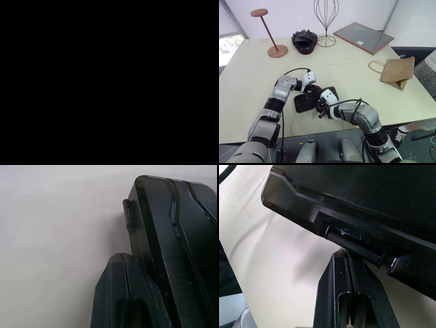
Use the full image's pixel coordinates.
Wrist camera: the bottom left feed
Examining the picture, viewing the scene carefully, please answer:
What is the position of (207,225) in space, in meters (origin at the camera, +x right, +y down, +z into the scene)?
(0.070, -0.015, 0.092)

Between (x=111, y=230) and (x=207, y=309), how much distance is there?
0.083 m

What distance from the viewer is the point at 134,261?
0.265 ft

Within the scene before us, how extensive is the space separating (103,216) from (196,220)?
2.91 inches

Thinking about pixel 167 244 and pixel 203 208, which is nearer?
pixel 167 244

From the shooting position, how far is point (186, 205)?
99mm

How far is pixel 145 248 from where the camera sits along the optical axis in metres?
0.083

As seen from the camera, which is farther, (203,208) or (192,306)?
(203,208)

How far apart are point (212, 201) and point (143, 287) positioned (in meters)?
0.102

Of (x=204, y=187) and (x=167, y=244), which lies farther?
(x=204, y=187)

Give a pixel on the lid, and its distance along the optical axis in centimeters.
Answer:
[176, 232], 8.3 centimeters

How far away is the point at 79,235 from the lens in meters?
0.113

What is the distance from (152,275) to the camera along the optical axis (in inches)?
2.88

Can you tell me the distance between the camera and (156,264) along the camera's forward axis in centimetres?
7.3

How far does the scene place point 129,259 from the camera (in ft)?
0.275

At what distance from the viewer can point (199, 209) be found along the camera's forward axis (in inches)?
3.94

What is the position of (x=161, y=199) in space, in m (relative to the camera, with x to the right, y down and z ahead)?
(0.039, -0.035, 0.097)

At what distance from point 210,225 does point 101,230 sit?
3.22 inches
